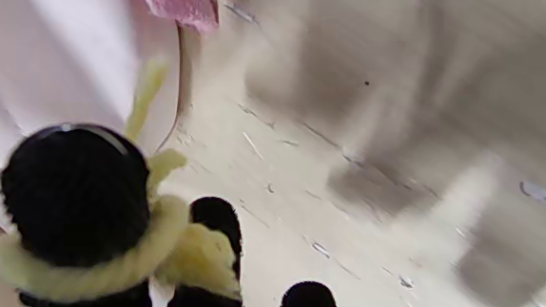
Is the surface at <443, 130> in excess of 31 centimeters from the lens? No
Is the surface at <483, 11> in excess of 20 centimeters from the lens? No
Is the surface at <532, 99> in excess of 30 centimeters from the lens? No
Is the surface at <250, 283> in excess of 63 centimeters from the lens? No
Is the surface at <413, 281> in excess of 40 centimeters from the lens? No
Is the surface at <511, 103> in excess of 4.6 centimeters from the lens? Yes
